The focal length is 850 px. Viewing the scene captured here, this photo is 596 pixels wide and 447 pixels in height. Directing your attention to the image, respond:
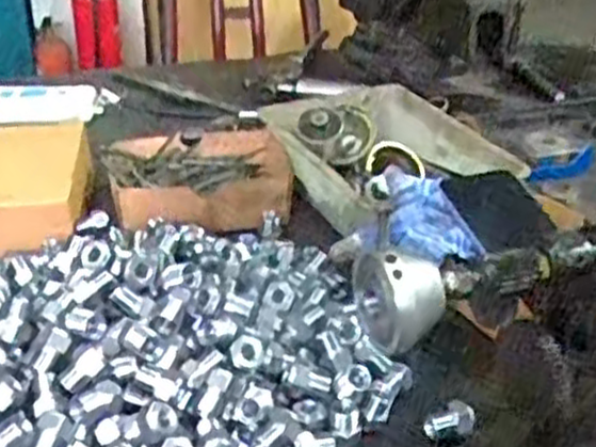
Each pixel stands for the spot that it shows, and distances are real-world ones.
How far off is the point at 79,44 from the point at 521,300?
2.148m

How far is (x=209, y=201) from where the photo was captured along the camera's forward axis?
785mm

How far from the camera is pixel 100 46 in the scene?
7.868 feet

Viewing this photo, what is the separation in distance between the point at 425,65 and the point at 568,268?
0.806 metres

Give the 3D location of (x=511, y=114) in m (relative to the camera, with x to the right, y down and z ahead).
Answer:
(0.275, -0.140, 1.112)

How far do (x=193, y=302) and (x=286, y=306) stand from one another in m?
0.085

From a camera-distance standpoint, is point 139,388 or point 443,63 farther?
point 443,63

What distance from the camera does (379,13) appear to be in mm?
1221

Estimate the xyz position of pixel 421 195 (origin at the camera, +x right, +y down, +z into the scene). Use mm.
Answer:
(104, -23, 722)

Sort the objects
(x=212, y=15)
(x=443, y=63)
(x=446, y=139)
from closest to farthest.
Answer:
(x=446, y=139) → (x=443, y=63) → (x=212, y=15)

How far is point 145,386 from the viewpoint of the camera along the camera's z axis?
0.516 m

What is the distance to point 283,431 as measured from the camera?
510 millimetres

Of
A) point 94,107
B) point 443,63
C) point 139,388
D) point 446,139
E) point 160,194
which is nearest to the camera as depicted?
point 139,388

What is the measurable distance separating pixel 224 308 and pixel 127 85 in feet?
2.110

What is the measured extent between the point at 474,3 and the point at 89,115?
0.526m

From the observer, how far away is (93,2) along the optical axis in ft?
7.698

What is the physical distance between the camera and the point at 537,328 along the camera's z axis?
1.562ft

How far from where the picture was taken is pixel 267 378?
55.9cm

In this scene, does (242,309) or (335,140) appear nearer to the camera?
(242,309)

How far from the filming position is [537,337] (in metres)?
0.480

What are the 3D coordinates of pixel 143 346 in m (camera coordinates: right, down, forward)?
(-0.097, 0.077, 0.531)

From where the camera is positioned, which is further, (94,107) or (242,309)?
(94,107)

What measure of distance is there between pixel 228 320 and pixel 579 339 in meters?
0.221
